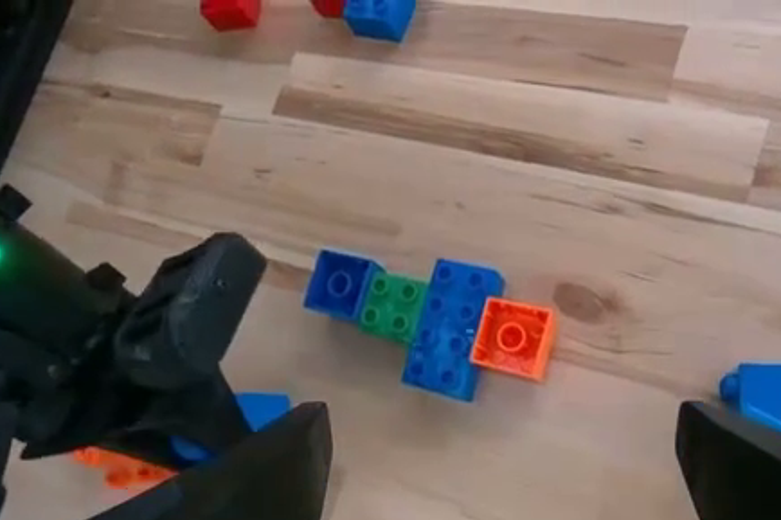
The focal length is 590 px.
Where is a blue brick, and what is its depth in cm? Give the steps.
Pixel: (342, 276)
Opposite edges: (332, 316), (352, 256)
Apparent size = √((352 − 332)² + (316 − 256)²) = 63 px
Actual size ≈ 3.3 cm
Depth = focal length × actual size ÷ apparent size = 590 × 3.3 ÷ 63 = 30.9 cm
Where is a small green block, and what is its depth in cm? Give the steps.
Pixel: (394, 299)
Opposite edges: (384, 337), (402, 275)
Apparent size = √((402 − 384)² + (337 − 275)²) = 65 px
Actual size ≈ 3.2 cm
Depth = focal length × actual size ÷ apparent size = 590 × 3.2 ÷ 65 = 29.0 cm
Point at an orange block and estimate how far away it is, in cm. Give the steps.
Pixel: (519, 324)
Opposite edges: (480, 328), (551, 347)
Apparent size = √((551 − 480)² + (347 − 328)²) = 73 px
Actual size ≈ 3.5 cm
Depth = focal length × actual size ÷ apparent size = 590 × 3.5 ÷ 73 = 28.3 cm
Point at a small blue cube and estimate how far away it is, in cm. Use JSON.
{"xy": [758, 387], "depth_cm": 22.8}
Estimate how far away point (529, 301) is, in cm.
29.5
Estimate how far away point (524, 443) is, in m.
0.28
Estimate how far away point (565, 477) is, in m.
0.27
